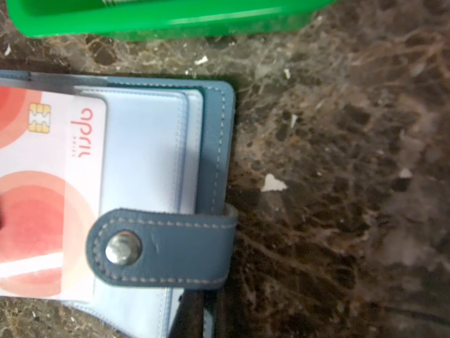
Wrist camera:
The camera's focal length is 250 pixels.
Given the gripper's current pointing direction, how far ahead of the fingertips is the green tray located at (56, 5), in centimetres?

2.4 cm.

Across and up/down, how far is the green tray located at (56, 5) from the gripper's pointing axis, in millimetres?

The gripper should go 48 mm left and 88 mm up.

